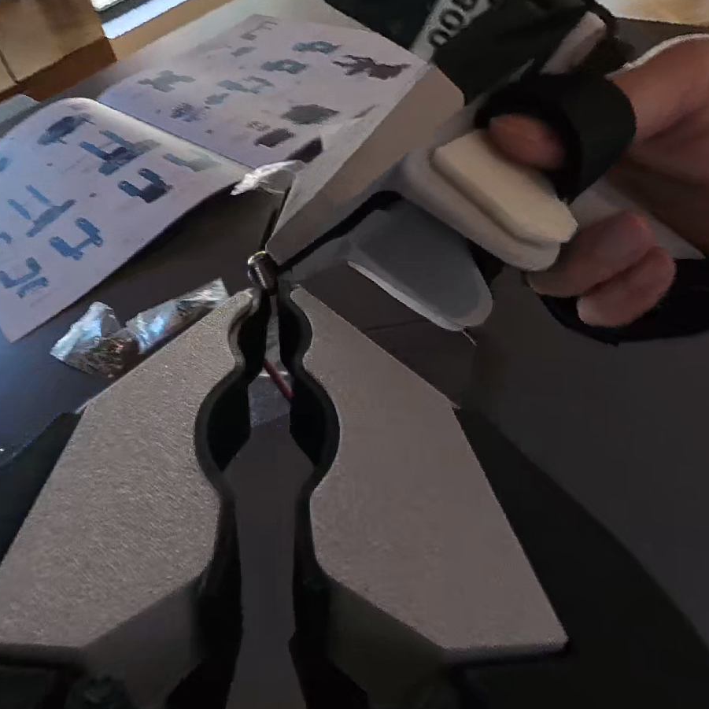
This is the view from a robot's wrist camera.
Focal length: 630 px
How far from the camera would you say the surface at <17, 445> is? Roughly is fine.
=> 31 cm
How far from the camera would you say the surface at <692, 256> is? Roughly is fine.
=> 21 cm
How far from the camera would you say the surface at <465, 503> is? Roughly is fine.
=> 8 cm
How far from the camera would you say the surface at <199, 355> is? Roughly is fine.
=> 11 cm
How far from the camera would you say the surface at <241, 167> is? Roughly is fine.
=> 45 cm
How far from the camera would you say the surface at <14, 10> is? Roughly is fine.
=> 249 cm
